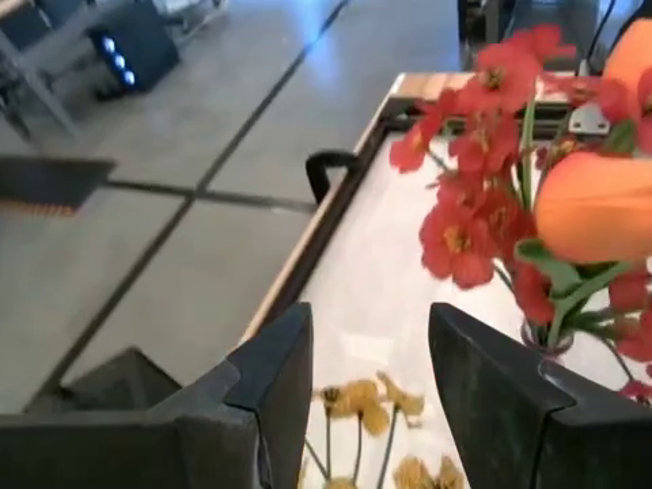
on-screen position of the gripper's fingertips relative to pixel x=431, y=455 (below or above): above
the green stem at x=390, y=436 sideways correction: right by 0.05 m
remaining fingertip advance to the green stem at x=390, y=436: 0.25 m
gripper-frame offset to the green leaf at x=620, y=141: right by 0.11 m / up by 0.03 m / forward by 0.10 m
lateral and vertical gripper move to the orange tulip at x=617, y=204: right by 0.08 m / up by 0.02 m
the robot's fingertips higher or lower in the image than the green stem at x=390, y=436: higher
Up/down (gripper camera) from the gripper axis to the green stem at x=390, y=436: down
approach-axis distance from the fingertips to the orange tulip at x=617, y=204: 0.03 m
